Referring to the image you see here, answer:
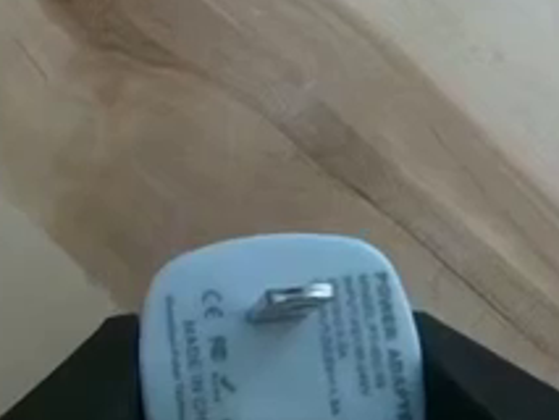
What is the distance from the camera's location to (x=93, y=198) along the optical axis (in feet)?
0.418

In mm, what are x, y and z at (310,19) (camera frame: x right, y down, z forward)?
(5, -31, 140)

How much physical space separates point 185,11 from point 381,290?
63 mm

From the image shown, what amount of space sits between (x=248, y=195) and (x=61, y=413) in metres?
0.061

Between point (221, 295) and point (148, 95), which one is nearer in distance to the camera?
point (221, 295)

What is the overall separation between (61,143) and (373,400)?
0.064 meters

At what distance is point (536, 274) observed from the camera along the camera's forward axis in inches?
5.35

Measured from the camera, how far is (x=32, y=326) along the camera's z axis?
12.1 cm

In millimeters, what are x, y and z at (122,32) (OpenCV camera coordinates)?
(-25, -28, 134)

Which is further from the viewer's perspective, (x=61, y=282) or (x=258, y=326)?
(x=61, y=282)

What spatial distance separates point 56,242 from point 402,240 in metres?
0.053

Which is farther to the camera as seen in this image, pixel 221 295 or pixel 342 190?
pixel 342 190

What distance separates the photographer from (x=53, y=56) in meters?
0.131

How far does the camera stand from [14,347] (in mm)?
120

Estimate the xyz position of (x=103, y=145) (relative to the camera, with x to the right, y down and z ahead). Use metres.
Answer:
(-0.027, -0.010, 0.129)

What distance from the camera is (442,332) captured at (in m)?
0.099

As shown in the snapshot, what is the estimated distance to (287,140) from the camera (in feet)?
0.441

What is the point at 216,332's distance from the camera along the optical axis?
3.63 inches

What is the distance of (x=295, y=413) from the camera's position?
0.091 meters

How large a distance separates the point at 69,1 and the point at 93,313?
5.0cm

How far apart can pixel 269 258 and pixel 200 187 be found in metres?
0.038
